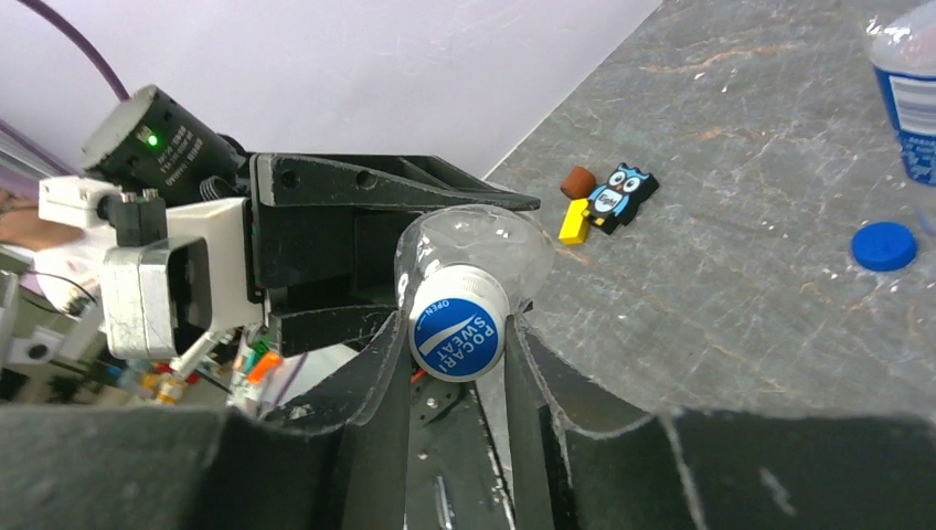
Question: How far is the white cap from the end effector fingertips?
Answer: 0.7 inches

